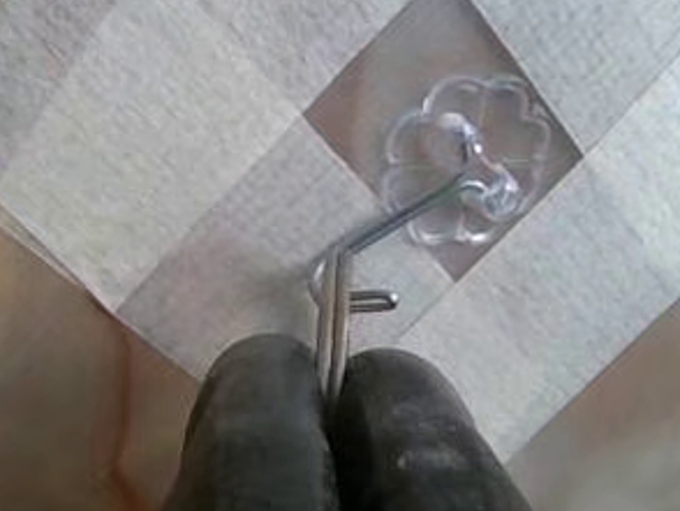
whether the point at <433, 130> is farther from the viewer than the point at <470, 382>
Answer: no
How far is the point at <21, 484> from where the picture was taken (mm)? Number only.
Answer: 119
How far off is the point at <584, 262> from whoever took this picture (mm)? Number only.
Answer: 138
In this picture, how far from the camera is the point at <417, 206> (mm)? Number only.
Answer: 123
Does the gap between the lens and the point at <244, 234> exceed 70 mm?
Answer: yes
Looking at this photo, what's the depth of the point at <540, 255> (mm)? Number only.
Answer: 134
